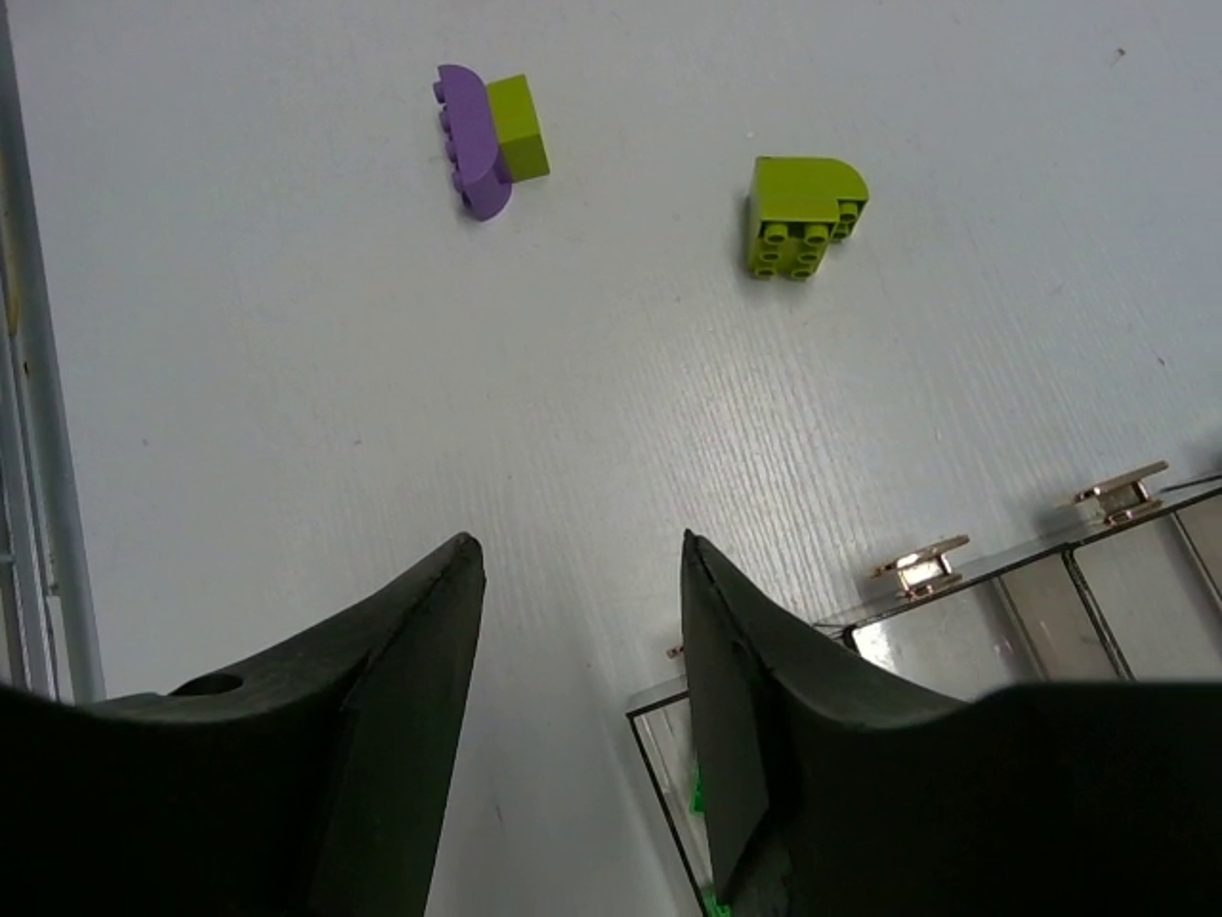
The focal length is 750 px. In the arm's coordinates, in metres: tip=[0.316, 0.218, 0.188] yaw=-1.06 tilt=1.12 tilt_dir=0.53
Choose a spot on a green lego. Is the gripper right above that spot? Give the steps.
Green lego: at (808, 201)
Where the gripper would land: (613, 602)
Error right in the picture ≈ 0.080 m
Error up in the picture ≈ 0.158 m
Picture right, in the arm's axes = (cos(yaw), sin(yaw)) = (cos(-1.06), sin(-1.06)) = (0.489, -0.872)
Picture up, in the arm's axes = (-sin(yaw), cos(yaw)) = (0.872, 0.489)
Move = error right × picture right + error up × picture up = 0.080 × (0.489, -0.872) + 0.158 × (0.872, 0.489) = (0.177, 0.008) m
Target = tip + move = (0.316, 0.218) + (0.177, 0.008) = (0.493, 0.226) m
Length of the move = √(0.177² + 0.008²) = 0.177 m
Lined up (within 0.02 m)? 0.177 ≥ 0.02, so no
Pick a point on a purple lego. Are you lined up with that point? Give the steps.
Purple lego: at (472, 148)
Where the gripper would land: (613, 602)
Error right in the picture ≈ -0.062 m
Error up in the picture ≈ 0.195 m
Picture right, in the arm's axes = (cos(yaw), sin(yaw)) = (cos(-1.06), sin(-1.06)) = (0.489, -0.872)
Picture up, in the arm's axes = (-sin(yaw), cos(yaw)) = (0.872, 0.489)
Move = error right × picture right + error up × picture up = -0.062 × (0.489, -0.872) + 0.195 × (0.872, 0.489) = (0.140, 0.149) m
Target = tip + move = (0.316, 0.218) + (0.140, 0.149) = (0.456, 0.367) m
Length of the move = √(0.140² + 0.149²) = 0.204 m
Lined up (within 0.02 m)? 0.204 ≥ 0.02, so no
